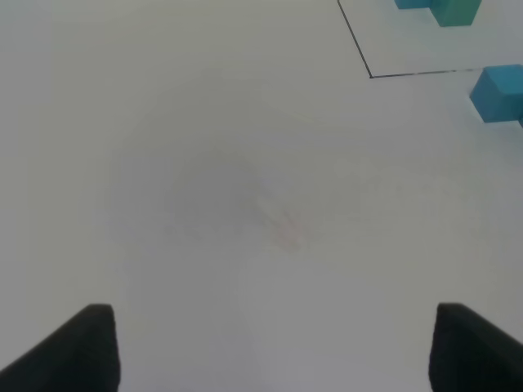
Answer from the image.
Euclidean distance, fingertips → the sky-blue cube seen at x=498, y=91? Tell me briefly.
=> My estimate: 44.8 cm.
